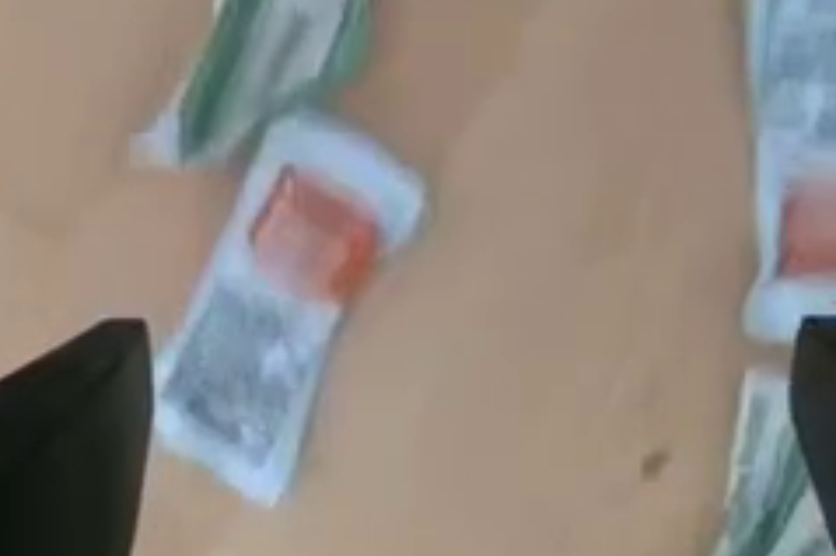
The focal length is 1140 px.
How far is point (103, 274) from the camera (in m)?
0.187
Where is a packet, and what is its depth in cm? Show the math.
Location: (327, 215)
Edges: (201, 464), (362, 138)
Span in the image = √((362 - 201)² + (464 - 138)²) = 364 px
Actual span ≈ 6.2 cm
Depth = focal length × actual span / span in the image = 1140 × 6.2 / 364 = 19.4 cm
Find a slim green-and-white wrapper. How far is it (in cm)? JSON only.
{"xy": [288, 47], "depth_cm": 17.8}
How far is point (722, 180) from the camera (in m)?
0.177
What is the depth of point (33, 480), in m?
0.078
